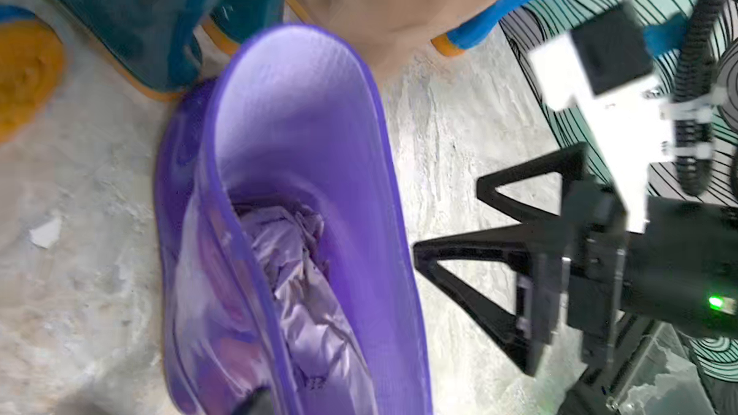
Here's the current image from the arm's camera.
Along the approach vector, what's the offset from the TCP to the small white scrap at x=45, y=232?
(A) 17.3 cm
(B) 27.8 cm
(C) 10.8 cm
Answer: (A) 17.3 cm
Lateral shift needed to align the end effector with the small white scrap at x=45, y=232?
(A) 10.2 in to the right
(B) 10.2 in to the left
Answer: (B) 10.2 in to the left
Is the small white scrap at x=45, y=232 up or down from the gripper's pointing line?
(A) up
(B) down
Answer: (B) down
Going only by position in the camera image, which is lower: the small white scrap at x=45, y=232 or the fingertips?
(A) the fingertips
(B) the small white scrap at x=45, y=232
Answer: (A) the fingertips
